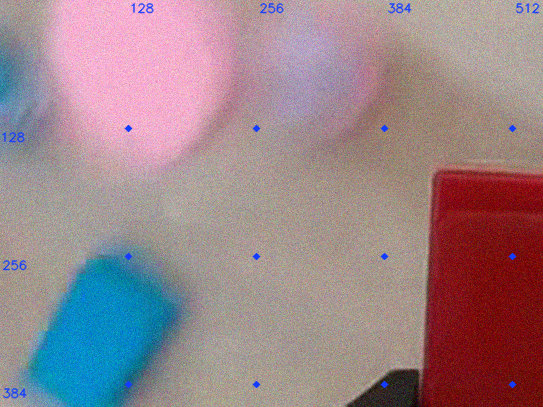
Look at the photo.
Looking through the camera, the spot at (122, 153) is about 295 mm away.
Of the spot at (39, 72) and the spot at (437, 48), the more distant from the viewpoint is the spot at (39, 72).
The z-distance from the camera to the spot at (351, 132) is 259 mm.
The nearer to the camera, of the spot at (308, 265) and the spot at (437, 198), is the spot at (437, 198).
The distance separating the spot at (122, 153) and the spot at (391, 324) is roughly 112 mm.
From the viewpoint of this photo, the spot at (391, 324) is 263 mm away.
